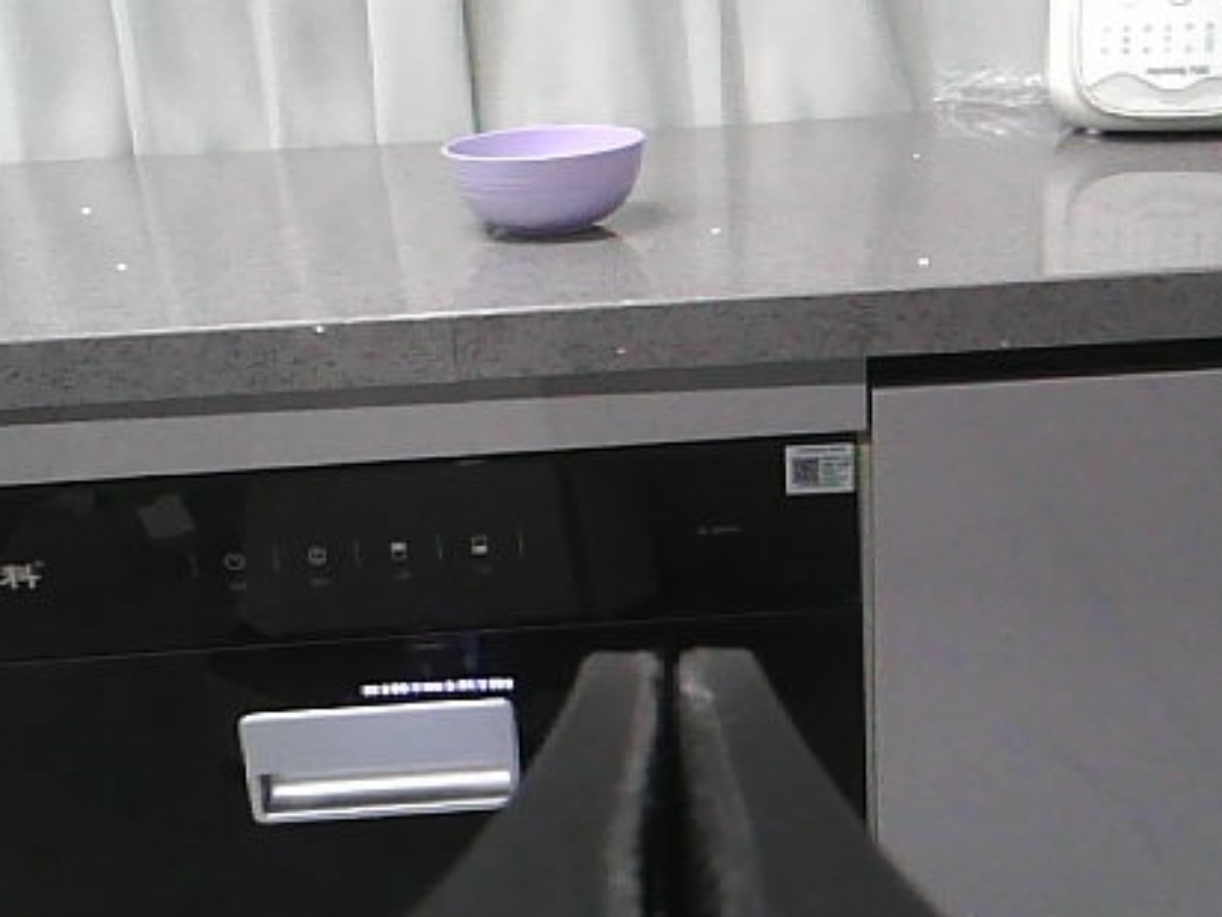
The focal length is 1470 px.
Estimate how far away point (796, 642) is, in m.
0.86
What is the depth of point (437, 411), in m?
0.82
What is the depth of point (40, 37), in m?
1.37
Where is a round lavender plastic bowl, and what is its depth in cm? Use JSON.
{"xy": [550, 179], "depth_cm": 90.9}
